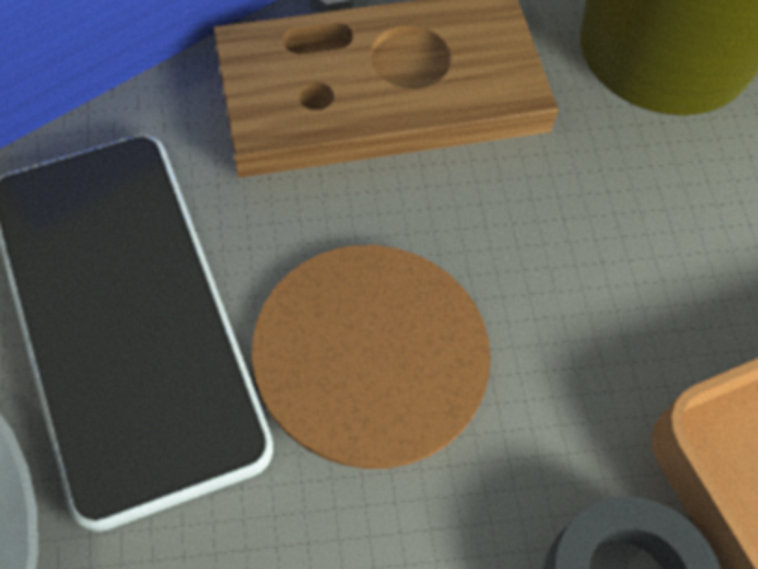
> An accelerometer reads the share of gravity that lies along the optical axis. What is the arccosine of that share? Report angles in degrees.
27 degrees
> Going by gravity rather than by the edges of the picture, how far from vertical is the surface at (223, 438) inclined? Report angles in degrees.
90 degrees
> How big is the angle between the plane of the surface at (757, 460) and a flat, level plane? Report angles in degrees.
0 degrees
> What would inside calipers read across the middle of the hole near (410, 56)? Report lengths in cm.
3.4 cm
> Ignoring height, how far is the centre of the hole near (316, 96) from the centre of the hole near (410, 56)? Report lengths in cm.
4.5 cm
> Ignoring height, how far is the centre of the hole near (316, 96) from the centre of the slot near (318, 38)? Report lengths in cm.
3.1 cm
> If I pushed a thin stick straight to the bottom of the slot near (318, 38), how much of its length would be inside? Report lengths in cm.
1.2 cm
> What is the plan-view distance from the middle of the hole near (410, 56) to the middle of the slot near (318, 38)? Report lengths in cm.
4.0 cm
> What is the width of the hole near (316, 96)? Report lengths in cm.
1.5 cm
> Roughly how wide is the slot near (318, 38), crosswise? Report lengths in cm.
1.5 cm
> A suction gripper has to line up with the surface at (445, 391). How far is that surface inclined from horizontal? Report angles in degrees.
0 degrees
